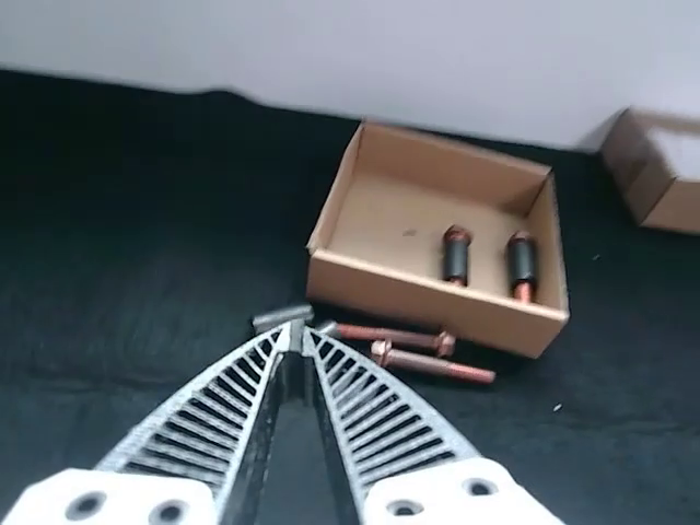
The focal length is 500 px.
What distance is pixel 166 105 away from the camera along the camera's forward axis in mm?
389

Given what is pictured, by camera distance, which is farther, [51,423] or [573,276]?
[573,276]

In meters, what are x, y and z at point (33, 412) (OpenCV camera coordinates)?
(-0.135, 0.069, 0.218)

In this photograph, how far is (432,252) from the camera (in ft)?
1.095

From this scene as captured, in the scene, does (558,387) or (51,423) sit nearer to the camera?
(51,423)

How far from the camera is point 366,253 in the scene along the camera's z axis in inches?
12.55

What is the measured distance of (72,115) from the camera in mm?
365

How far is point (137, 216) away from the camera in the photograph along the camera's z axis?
30.6cm

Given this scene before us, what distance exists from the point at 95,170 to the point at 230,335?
157 millimetres

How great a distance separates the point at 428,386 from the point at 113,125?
0.285 m

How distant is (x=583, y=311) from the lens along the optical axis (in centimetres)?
33.6

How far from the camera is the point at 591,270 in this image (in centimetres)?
36.6

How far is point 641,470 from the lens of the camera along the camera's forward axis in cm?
26.5

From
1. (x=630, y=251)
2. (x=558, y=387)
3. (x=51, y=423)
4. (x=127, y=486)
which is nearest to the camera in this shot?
(x=127, y=486)

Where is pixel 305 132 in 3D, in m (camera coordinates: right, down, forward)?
(-0.029, -0.099, 0.407)

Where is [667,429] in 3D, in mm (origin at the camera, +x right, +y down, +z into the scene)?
(188, 101, 286)

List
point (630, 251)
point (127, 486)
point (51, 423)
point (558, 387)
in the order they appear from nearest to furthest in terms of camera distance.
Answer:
point (127, 486) → point (51, 423) → point (558, 387) → point (630, 251)

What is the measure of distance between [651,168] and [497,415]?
27.2cm

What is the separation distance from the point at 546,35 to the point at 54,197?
1.316ft

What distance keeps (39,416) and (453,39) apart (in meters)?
0.400

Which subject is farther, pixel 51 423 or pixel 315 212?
pixel 315 212

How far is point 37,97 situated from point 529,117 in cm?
42.6

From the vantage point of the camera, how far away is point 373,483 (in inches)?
3.12
